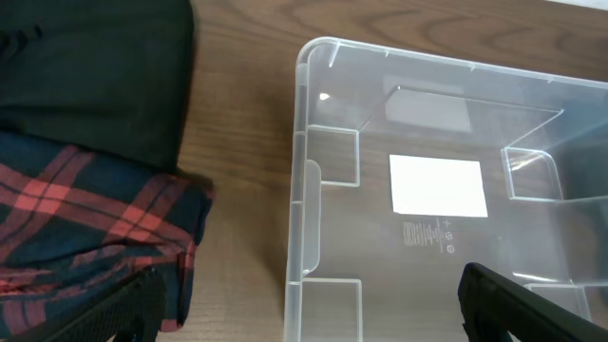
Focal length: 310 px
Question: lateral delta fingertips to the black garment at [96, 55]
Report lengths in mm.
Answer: 204 mm to the left

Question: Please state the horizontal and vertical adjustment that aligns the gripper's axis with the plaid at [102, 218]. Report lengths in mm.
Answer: 170 mm to the left, 75 mm down

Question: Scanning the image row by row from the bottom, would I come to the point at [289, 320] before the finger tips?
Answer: yes

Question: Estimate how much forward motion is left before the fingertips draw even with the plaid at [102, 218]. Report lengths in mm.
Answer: 140 mm

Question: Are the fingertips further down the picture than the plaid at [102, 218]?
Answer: yes

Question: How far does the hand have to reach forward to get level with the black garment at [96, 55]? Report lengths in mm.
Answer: 245 mm

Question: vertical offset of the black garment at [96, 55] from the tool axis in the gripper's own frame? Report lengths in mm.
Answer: 42 mm up

